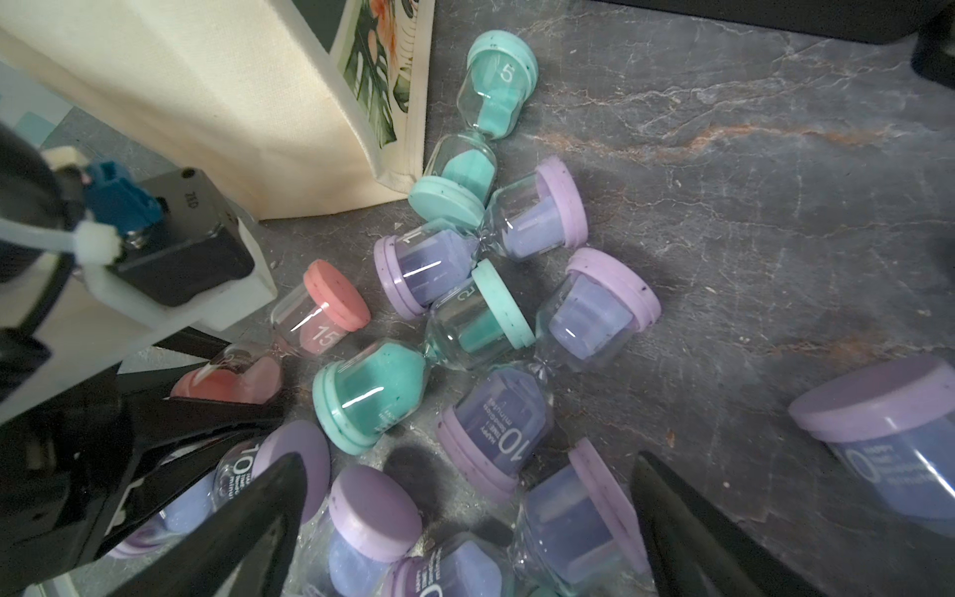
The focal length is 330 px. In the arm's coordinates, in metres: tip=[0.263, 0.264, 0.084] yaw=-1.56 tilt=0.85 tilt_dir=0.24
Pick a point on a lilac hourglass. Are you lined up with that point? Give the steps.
Lilac hourglass: at (496, 419)
Spot straight below the gripper: (494, 466)
Offset right in the picture ≈ 0.001 m
Offset up in the picture ≈ 0.016 m
Picture right, in the arm's axes = (cos(yaw), sin(yaw)) = (cos(-1.56), sin(-1.56)) = (0.011, -1.000)
Picture up, in the arm's axes = (-sin(yaw), cos(yaw)) = (1.000, 0.011)
Move = offset right · picture right + offset up · picture up = 0.001 · (0.011, -1.000) + 0.016 · (1.000, 0.011) = (0.016, -0.001) m
Target = tip + move = (0.263, 0.264) + (0.016, -0.001) = (0.279, 0.263) m
Distance to move = √(0.016² + (-0.001)²) = 0.016 m
Lined up (within 0.02 m)? 0.016 < 0.02, so yes
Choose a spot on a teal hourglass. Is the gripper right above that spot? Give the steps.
Teal hourglass: at (371, 392)
Spot straight below the gripper: (494, 466)
Offset right in the picture ≈ -0.056 m
Offset up in the picture ≈ 0.027 m
Picture right, in the arm's axes = (cos(yaw), sin(yaw)) = (cos(-1.56), sin(-1.56)) = (0.011, -1.000)
Picture up, in the arm's axes = (-sin(yaw), cos(yaw)) = (1.000, 0.011)
Move = offset right · picture right + offset up · picture up = -0.056 · (0.011, -1.000) + 0.027 · (1.000, 0.011) = (0.026, 0.056) m
Target = tip + move = (0.263, 0.264) + (0.026, 0.056) = (0.289, 0.320) m
Distance to move = √(0.026² + 0.056²) = 0.062 m
Lined up (within 0.02 m)? 0.062 ≥ 0.02, so no
